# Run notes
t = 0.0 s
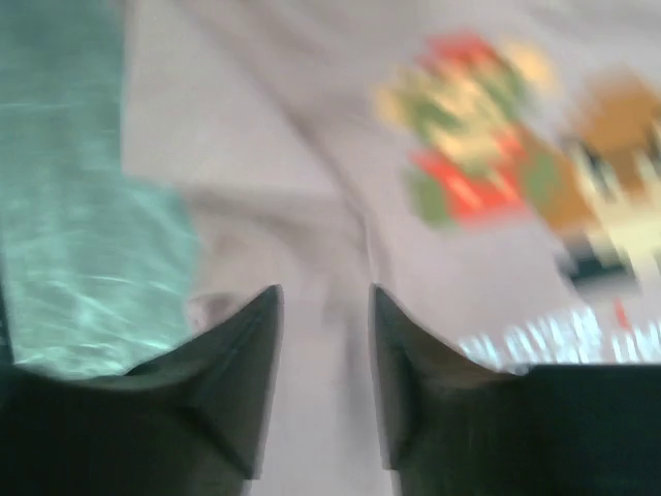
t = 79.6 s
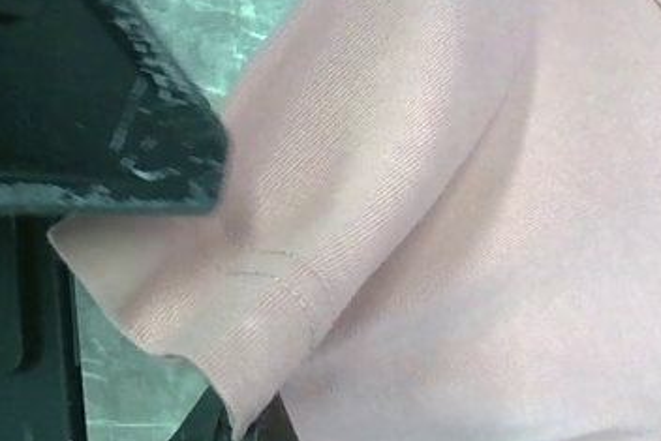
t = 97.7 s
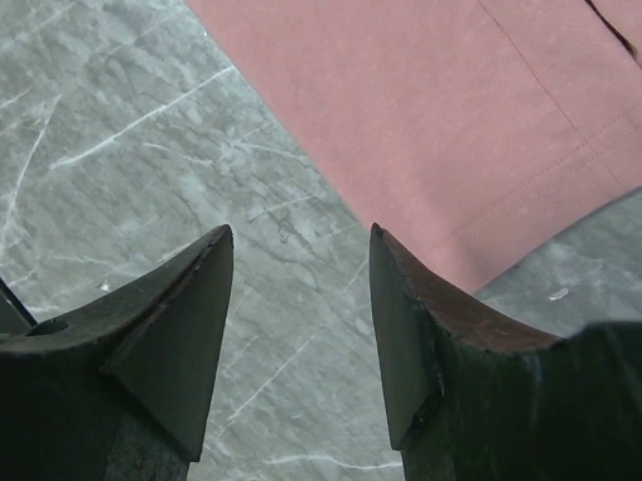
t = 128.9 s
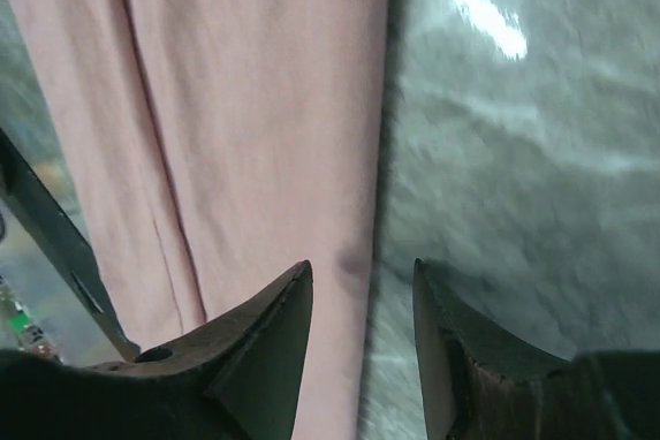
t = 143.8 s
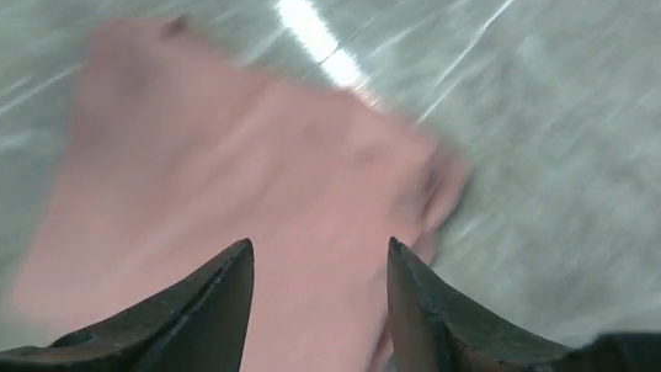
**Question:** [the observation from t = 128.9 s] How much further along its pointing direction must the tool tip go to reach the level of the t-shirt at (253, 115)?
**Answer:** About 5.4cm

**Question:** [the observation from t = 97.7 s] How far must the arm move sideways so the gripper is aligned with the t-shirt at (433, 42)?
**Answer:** Right by 5.4cm

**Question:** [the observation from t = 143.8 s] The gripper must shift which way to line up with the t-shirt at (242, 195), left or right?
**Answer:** Left

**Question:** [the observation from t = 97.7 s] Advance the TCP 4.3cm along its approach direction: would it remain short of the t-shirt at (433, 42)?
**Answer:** Yes

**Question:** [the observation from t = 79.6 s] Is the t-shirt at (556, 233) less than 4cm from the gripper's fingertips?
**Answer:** No

